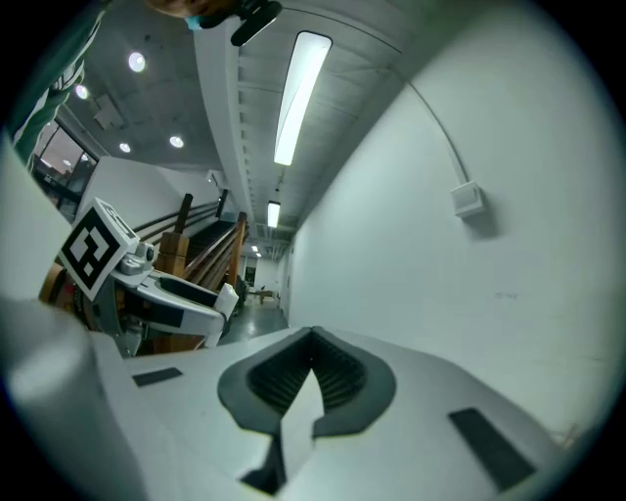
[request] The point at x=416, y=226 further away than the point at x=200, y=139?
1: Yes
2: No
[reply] 2: No
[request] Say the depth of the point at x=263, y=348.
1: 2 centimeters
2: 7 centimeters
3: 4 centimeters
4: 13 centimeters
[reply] 2: 7 centimeters
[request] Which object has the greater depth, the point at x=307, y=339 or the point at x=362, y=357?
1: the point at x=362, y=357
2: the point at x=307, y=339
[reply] 2: the point at x=307, y=339
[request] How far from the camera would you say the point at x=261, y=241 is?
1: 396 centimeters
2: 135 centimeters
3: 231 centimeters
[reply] 1: 396 centimeters
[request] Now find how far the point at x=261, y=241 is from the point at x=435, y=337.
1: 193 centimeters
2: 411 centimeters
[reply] 2: 411 centimeters
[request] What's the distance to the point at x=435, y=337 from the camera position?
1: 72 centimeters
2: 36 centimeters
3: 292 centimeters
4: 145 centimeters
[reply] 2: 36 centimeters
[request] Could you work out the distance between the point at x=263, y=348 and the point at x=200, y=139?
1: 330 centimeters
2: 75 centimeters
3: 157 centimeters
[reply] 1: 330 centimeters
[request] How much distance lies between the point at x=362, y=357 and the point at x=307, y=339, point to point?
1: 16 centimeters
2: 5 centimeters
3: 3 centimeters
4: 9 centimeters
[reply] 2: 5 centimeters
